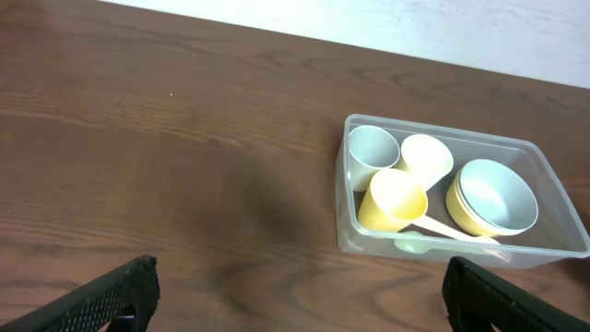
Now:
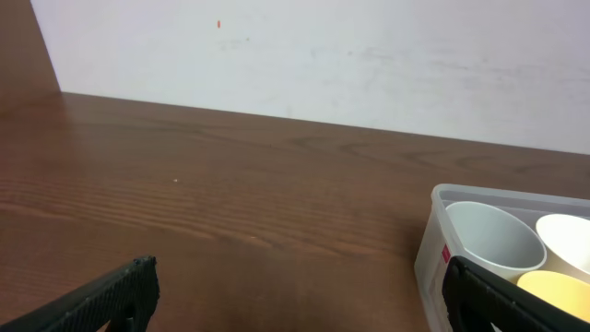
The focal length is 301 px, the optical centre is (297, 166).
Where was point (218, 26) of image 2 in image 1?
out of view
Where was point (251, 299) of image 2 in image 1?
[234, 179]
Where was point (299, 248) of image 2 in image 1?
[263, 148]
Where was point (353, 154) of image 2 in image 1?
[311, 69]
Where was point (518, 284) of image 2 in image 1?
[374, 175]
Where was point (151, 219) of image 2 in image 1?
[160, 127]
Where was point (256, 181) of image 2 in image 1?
[233, 95]
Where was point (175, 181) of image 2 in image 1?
[171, 95]
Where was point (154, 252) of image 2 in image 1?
[168, 150]
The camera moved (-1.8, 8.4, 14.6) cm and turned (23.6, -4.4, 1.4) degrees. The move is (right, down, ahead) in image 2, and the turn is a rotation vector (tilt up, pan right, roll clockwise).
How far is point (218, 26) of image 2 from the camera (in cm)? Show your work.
Match in image 1: out of view, so can't triangulate
Depth by eye ≈ 52.9 cm
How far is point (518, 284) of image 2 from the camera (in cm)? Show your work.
Match in image 1: (374, 175)
Lens distortion: small
Corrected for the turn = (374, 175) rotated by (-23.6, 4.4, -1.4) degrees = (411, 308)
Parallax in x = 411 - 518 = -107 px
Pixels from centre = 411 - 297 = 114 px
Depth = (focal length × move right - pixels from centre × move ahead) / parallax = (301 × (-1.8) - 114 × 14.6) / (-107) = (-541.8 - 1664.4) / (-107) = -2206.2 / (-107) = 20.6 cm
